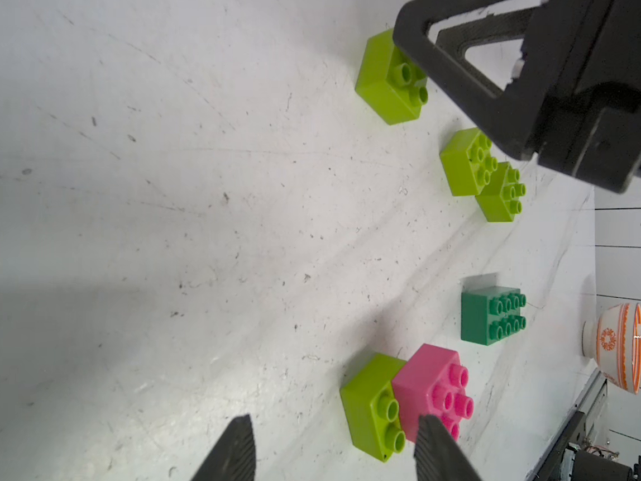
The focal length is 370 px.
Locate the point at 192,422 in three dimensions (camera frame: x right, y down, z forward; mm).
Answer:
(-44, 58, 132)

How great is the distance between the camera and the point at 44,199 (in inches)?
3.91

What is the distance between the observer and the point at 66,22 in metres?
0.10

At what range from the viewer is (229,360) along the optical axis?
14.2 centimetres

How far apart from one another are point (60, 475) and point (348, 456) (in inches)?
4.96

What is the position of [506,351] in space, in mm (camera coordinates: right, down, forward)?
(165, 91, 340)

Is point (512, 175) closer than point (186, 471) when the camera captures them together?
No

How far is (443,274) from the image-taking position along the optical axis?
25.4 cm

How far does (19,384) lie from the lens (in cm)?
9.8

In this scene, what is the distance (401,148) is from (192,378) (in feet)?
0.51

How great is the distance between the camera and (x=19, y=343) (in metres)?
0.10

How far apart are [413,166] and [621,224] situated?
22.86 inches

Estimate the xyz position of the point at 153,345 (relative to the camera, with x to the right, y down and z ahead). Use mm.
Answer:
(-53, 31, 122)

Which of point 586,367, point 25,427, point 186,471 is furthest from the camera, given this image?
point 586,367

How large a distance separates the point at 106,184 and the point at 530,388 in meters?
0.42

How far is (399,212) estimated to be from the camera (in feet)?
0.71

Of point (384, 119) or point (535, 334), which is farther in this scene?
point (535, 334)

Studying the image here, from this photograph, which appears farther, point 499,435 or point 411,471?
point 499,435

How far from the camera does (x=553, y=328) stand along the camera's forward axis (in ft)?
1.45

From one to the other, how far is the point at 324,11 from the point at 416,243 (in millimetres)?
130

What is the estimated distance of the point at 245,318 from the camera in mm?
146

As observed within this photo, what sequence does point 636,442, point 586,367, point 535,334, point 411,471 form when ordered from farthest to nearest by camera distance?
point 636,442
point 586,367
point 535,334
point 411,471

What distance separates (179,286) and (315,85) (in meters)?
0.10
